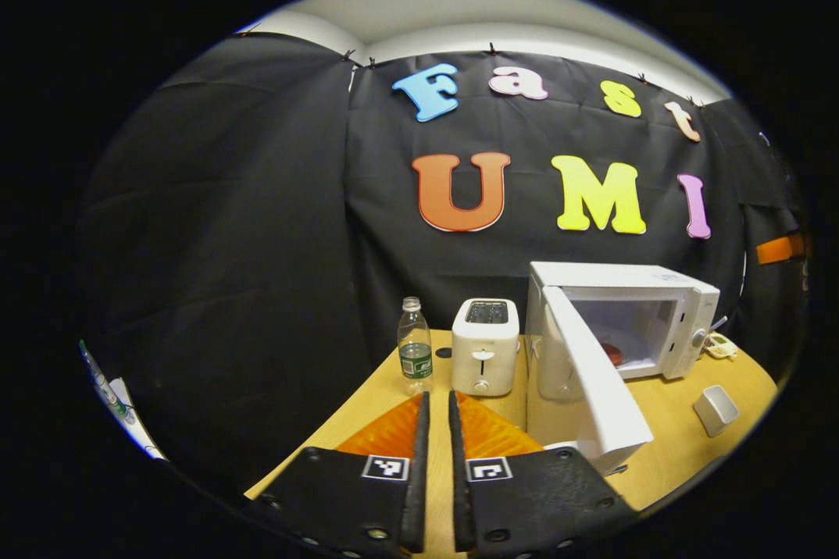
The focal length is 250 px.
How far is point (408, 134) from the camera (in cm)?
68.9
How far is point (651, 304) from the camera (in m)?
0.413
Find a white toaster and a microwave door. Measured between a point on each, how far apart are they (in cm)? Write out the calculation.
White toaster: at (485, 345), depth ~ 39.3 cm
Microwave door: at (594, 382), depth ~ 11.9 cm
Offset across the image ~ 5.2 cm
Depth offset = 39.3 - 11.9 = 27.4 cm
Total distance = sqrt(offset across the image**2 + depth offset**2) = sqrt(5.2**2 + 27.4**2) = 27.9 cm
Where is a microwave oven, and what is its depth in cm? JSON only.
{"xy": [654, 319], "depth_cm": 39.9}
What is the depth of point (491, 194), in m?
0.698
